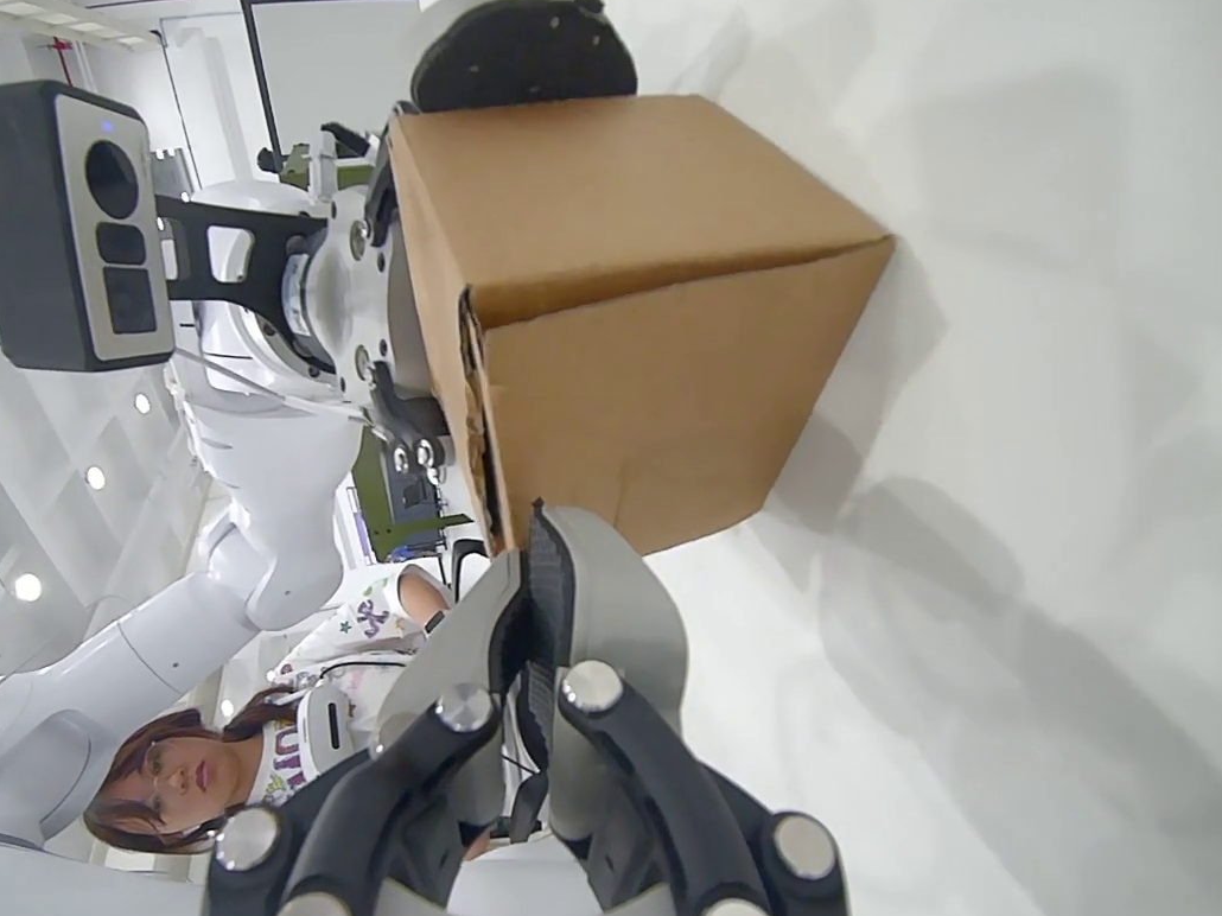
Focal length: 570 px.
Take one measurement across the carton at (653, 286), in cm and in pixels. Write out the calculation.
Real span ≈ 11.3 cm
Edges: (634, 96), (679, 545)
Apparent span = √((679 - 634)² + (545 - 96)²) = 451 px
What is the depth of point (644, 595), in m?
0.10
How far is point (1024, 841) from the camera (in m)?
0.10
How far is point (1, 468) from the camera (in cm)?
387.3
